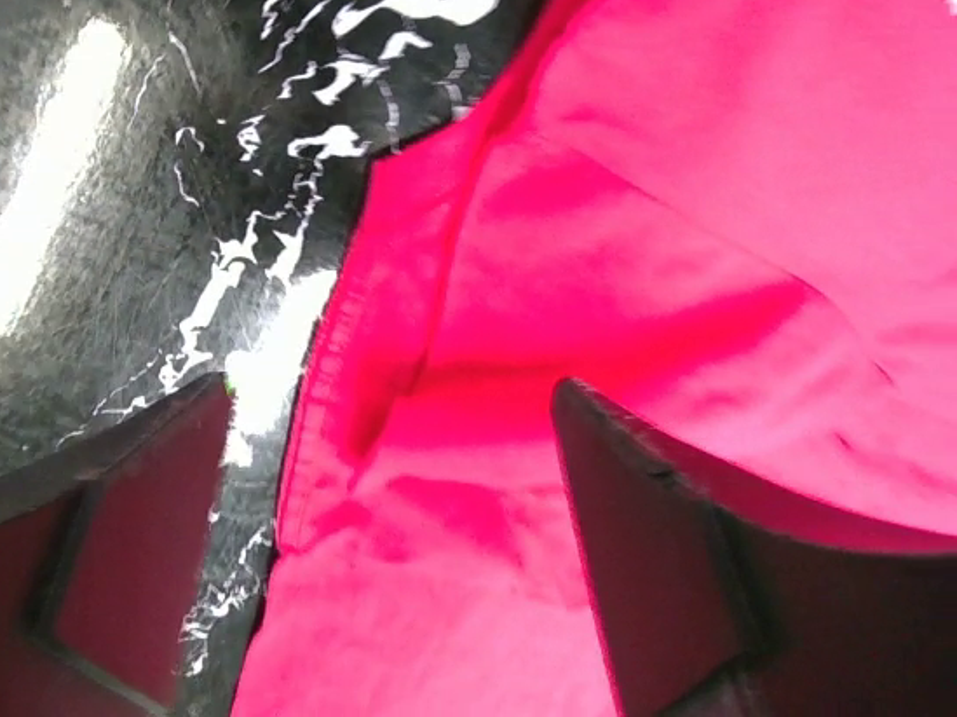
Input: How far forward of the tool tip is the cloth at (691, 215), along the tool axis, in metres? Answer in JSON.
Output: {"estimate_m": 0.094}
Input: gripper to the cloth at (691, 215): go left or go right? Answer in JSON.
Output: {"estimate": "right"}
